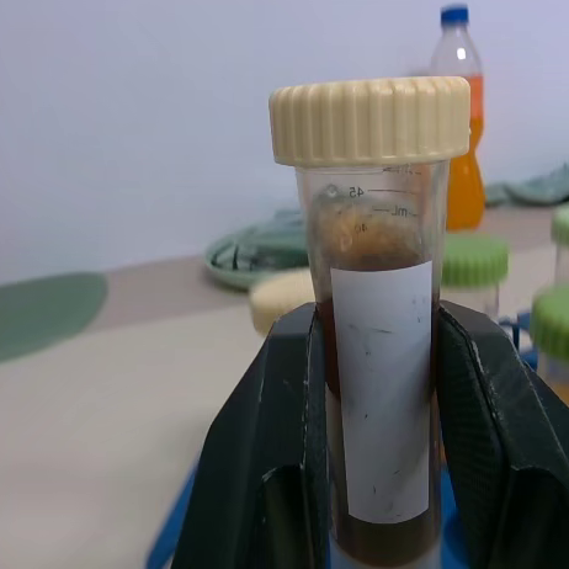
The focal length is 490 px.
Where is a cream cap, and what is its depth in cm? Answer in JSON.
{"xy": [383, 120], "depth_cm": 7.2}
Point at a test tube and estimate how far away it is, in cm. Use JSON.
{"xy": [372, 144], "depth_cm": 7.3}
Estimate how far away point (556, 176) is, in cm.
68.4
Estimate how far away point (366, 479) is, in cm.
9.4
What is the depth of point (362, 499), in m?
0.10
